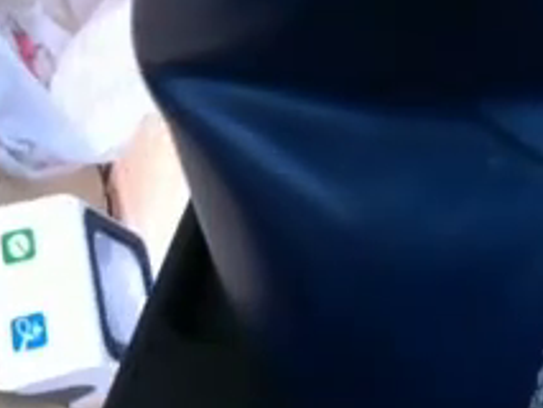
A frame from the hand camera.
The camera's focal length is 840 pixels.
<question>Find the depth of the surface at 57,304. Answer in cm.</question>
<answer>44.9 centimetres</answer>
<question>distance from camera to the surface at 59,256 (cm)?</question>
<answer>45.9 centimetres</answer>
<question>Roughly how far is the surface at 59,256 from the surface at 57,304 in the actual scene (cm)?</question>
<answer>2.6 centimetres</answer>
<question>Answer this for the image: the surface at 378,47 closer to the camera than the surface at 85,263?</question>
<answer>yes</answer>
<question>Depth check: is the surface at 258,131 in front of the surface at 67,348 from the camera's point of view?</question>
<answer>yes</answer>
<question>Looking at this photo, what's the depth of the surface at 54,317 (cm)?</question>
<answer>44.7 centimetres</answer>
